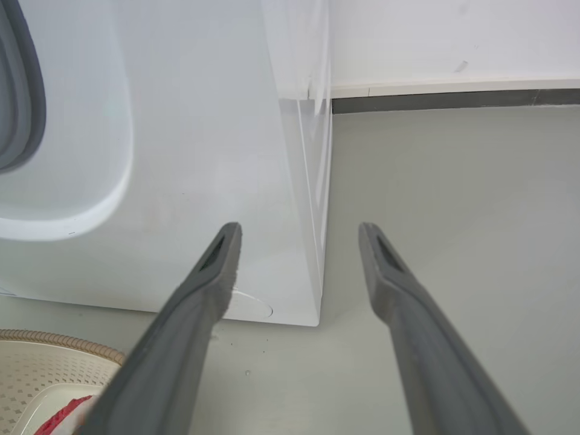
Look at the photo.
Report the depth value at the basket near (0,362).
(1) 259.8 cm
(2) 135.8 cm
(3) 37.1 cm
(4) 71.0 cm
(3)
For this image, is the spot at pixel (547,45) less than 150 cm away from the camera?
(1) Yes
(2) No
(1)
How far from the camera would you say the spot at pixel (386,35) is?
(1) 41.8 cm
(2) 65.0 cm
(2)
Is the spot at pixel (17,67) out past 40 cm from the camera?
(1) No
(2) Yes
(1)
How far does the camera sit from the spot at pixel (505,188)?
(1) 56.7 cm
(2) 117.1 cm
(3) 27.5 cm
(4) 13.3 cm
(1)
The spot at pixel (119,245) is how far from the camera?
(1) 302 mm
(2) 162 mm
(1)
